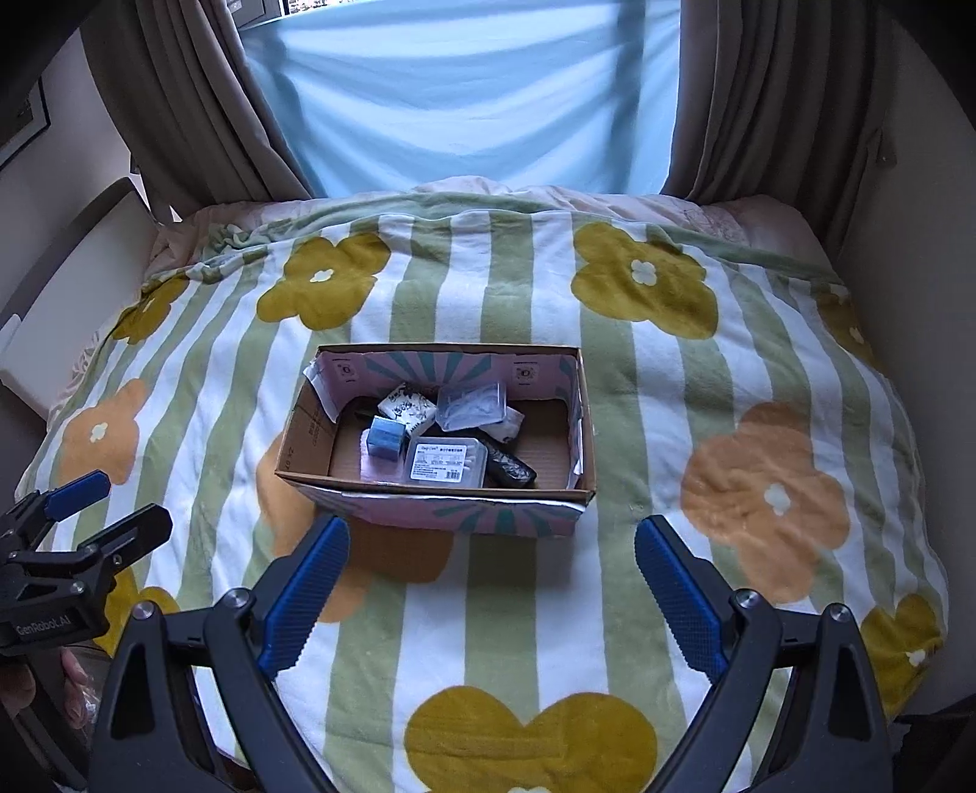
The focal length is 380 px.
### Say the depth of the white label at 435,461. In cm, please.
39.6 centimeters.

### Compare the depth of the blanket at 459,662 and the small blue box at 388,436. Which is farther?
The small blue box.

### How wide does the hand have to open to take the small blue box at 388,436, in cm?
4.2 centimeters.

